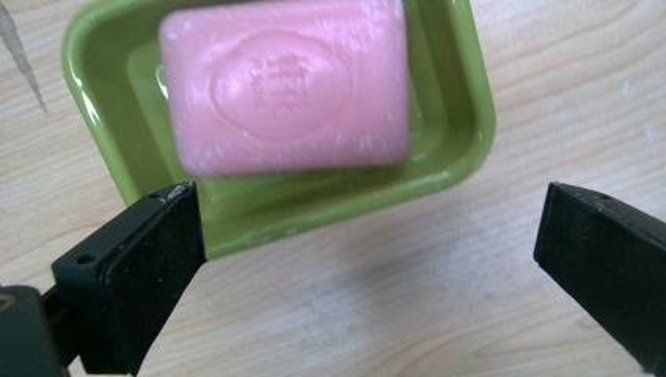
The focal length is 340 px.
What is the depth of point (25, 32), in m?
0.144
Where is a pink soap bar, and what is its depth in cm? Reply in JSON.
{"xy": [286, 84], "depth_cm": 10.2}
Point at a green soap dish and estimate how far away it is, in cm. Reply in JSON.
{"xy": [462, 134], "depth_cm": 11.4}
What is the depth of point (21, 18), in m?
0.143
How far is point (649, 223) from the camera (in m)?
0.065
